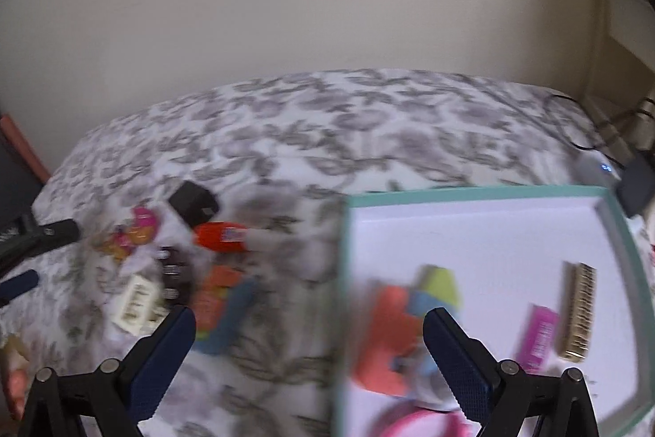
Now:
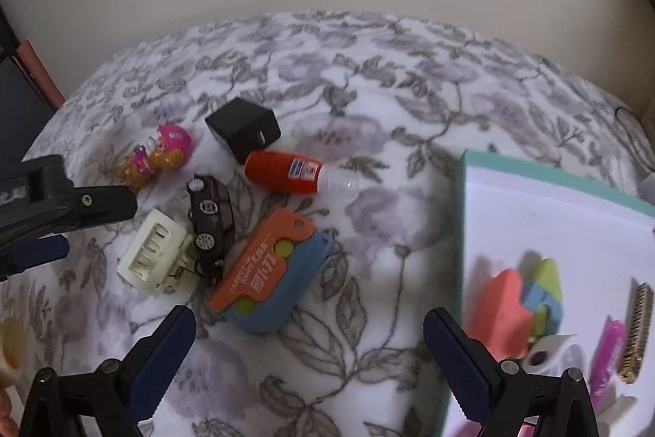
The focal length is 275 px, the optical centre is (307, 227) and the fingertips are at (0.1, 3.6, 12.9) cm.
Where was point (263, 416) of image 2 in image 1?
[223, 416]
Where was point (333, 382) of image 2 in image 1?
[268, 386]
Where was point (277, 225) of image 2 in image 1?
[217, 277]
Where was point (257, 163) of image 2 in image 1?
[202, 233]
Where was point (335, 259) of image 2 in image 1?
[263, 297]
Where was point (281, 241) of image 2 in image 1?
[221, 288]
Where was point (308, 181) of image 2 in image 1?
[237, 243]
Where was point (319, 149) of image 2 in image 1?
[249, 214]
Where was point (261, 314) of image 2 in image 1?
[212, 341]
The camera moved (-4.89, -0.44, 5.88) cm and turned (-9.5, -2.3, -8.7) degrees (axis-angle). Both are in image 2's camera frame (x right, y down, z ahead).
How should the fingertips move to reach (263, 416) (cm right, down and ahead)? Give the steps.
In image 1: (223, 416)
Lens distortion: too large to triangulate
Depth by eye ≈ 12.4 cm
Right of the camera ≈ -2.4 cm
Down from the camera ≈ 10.4 cm
Offset = (right, down, depth) − fingertips = (-2.4, 10.4, 12.4) − (0.1, 3.6, 12.9) = (-2.5, 6.8, -0.5) cm
Between the fingers? no
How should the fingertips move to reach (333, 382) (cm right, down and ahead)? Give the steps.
In image 1: (268, 386)
Lens distortion: too large to triangulate
Depth by eye ≈ 12.9 cm
Right of the camera ≈ 1.4 cm
Down from the camera ≈ 8.2 cm
Offset = (right, down, depth) − fingertips = (1.4, 8.2, 12.9) − (0.1, 3.6, 12.9) = (1.3, 4.6, 0.0) cm
Between the fingers? no
